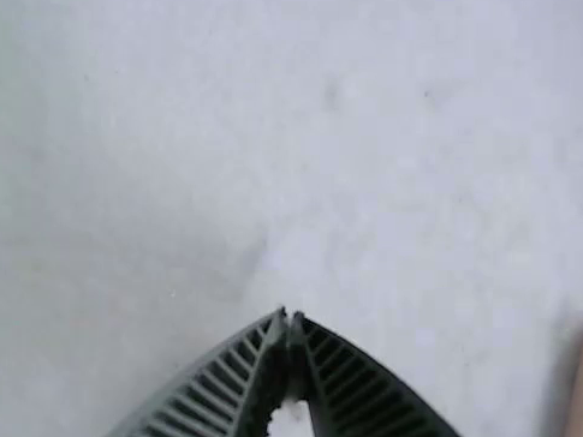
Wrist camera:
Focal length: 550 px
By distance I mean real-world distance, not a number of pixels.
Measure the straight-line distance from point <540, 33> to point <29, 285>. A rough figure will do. 15 centimeters
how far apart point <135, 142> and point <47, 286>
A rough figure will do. 5 centimeters
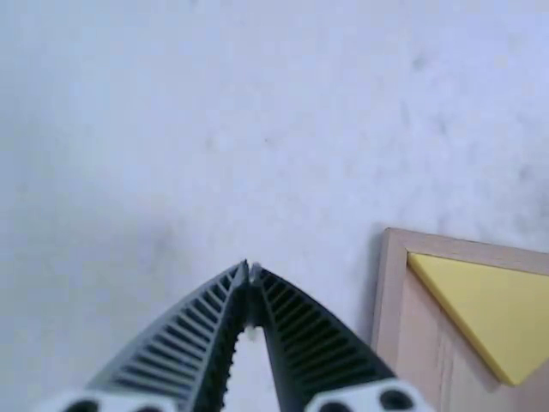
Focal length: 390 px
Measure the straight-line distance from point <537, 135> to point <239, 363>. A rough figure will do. 17 centimeters
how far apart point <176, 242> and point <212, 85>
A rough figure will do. 7 centimeters
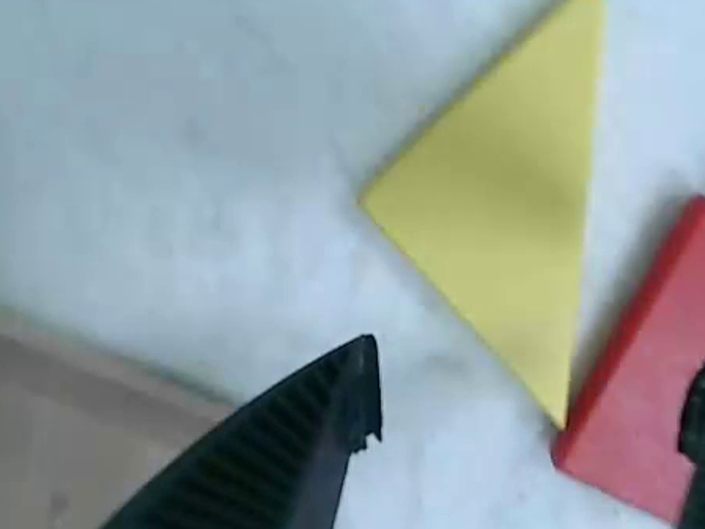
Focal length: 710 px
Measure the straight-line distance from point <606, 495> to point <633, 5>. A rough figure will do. 13 centimeters
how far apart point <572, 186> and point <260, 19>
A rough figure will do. 8 centimeters
